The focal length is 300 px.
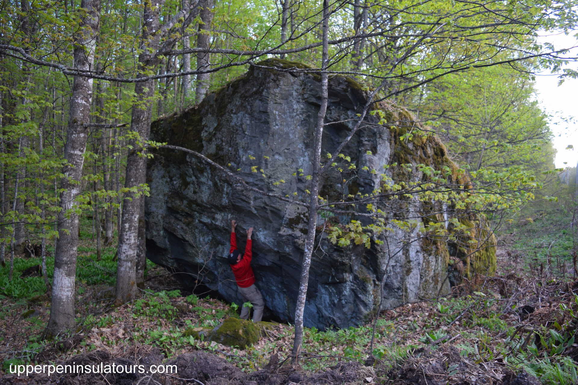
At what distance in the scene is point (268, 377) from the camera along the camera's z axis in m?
3.36

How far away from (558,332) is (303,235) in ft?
12.9

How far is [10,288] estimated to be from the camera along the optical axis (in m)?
7.44

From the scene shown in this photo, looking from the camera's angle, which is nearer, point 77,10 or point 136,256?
point 77,10

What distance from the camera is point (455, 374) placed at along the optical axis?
277 centimetres

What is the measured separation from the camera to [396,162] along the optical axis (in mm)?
6094

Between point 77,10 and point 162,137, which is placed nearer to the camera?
point 77,10

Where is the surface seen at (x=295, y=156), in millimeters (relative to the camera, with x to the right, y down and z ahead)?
(134, -744, 6176)

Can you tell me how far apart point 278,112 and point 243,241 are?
2.87m

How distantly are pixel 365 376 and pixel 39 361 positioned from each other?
4.65 m

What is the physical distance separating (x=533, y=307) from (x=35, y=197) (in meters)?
12.9

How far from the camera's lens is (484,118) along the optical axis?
10414 mm

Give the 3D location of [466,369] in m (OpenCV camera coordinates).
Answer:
(1.66, 1.65, 2.78)

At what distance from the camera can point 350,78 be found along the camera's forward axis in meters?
6.17

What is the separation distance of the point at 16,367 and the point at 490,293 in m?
8.26

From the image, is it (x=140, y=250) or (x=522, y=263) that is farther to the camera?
(x=522, y=263)

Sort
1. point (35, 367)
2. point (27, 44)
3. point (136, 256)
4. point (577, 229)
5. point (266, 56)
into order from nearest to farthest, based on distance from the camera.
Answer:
point (35, 367)
point (27, 44)
point (136, 256)
point (266, 56)
point (577, 229)

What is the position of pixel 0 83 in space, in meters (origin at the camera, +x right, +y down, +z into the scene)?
(-7.36, -2.78, 7.62)

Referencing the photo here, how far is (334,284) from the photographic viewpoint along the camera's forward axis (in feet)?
19.5

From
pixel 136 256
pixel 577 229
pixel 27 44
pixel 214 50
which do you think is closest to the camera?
pixel 27 44

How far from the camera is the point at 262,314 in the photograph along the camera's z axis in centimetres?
701

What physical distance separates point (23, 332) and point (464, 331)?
771 cm

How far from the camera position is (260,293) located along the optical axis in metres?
6.95
